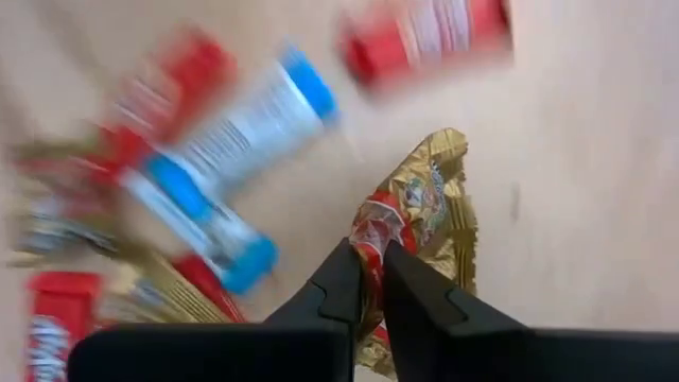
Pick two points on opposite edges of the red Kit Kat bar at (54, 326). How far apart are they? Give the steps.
Actual size ≈ 3.0 cm
Edge pixels: (30, 325), (93, 328)
Size in pixels = sqrt((93 - 30)^2 + (328 - 325)^2) = 63 px
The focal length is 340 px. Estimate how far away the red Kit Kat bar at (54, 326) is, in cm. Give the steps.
Depth = focal length * actual size / size in pixels = 340 * 3.0 / 63 = 16.2 cm
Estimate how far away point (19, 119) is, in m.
0.182
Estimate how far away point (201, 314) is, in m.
0.169
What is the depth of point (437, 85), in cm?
17.2
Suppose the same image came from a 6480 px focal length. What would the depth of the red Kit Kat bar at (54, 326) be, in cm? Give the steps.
Depth = focal length * actual size / size in pixels = 6480 * 3.0 / 63 = 308.6 cm
